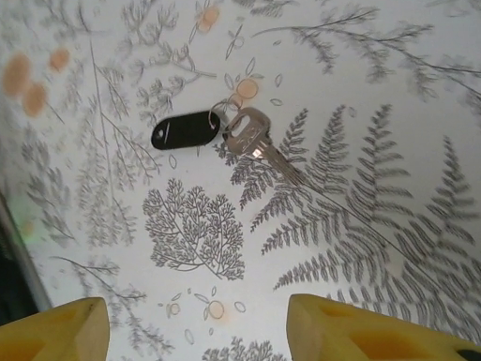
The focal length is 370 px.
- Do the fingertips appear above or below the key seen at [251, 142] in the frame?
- Below
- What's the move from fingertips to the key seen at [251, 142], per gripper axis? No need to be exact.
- Right: 3 centimetres; up: 0 centimetres; forward: 12 centimetres
